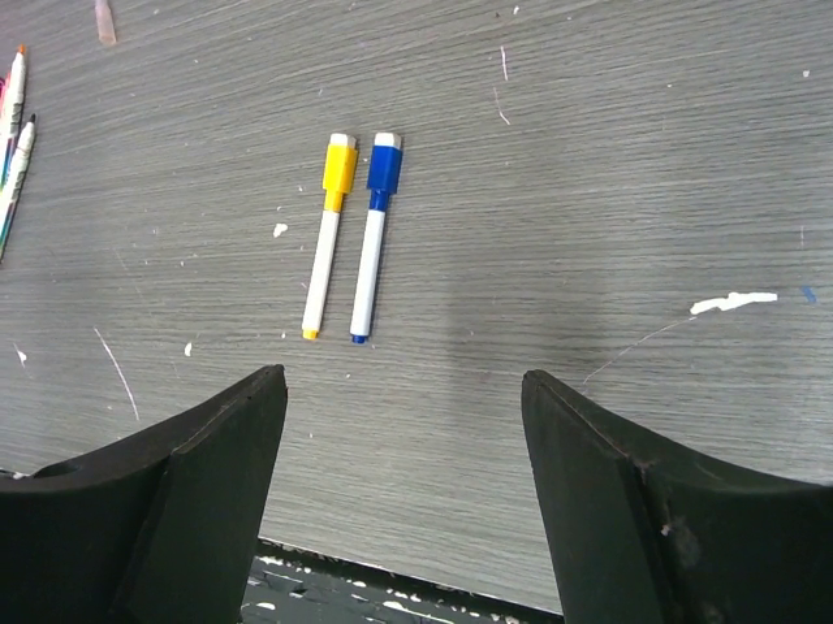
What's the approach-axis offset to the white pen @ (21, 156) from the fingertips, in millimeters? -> Roughly 271 mm
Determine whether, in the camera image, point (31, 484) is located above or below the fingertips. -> Below
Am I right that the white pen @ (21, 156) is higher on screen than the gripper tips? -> Yes
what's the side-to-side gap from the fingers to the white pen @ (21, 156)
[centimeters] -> Left 30.4 cm
